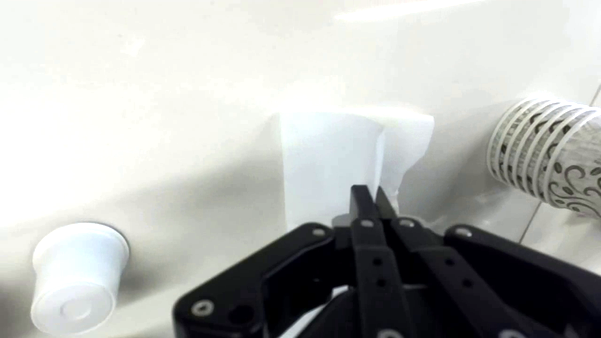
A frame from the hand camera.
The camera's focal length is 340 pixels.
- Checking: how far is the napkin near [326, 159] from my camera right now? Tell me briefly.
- 9.6 inches.
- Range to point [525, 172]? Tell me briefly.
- I'd say 11.6 inches.
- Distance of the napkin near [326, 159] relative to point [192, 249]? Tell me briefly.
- That's roughly 4.6 inches.
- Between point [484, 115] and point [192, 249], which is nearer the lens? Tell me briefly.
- Point [192, 249], it seems.
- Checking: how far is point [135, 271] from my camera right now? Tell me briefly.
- Point [135, 271] sits about 9.4 inches away.
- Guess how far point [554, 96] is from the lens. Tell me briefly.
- That's 13.2 inches.
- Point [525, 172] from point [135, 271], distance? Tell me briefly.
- About 12.5 inches.
